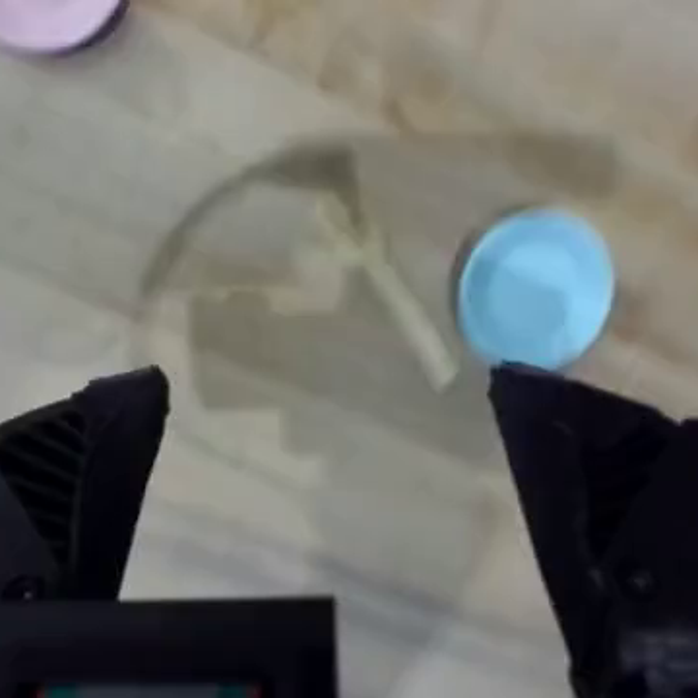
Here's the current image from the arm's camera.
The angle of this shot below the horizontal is 76°.
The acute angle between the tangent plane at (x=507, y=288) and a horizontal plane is 5°.
